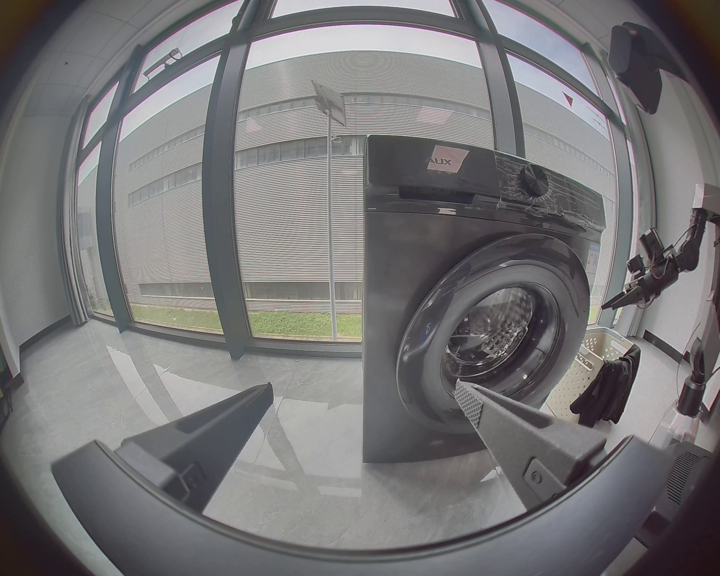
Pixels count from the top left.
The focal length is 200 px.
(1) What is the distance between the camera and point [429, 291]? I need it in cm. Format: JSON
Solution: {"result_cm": 30.9}
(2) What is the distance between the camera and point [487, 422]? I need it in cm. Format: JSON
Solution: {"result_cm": 6.3}
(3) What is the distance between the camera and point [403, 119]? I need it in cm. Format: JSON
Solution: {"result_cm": 74.5}
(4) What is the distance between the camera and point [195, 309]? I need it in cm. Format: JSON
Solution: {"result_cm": 107.5}
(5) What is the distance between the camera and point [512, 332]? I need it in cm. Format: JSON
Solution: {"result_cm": 39.7}
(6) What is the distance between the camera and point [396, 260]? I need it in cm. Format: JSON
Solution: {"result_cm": 29.5}
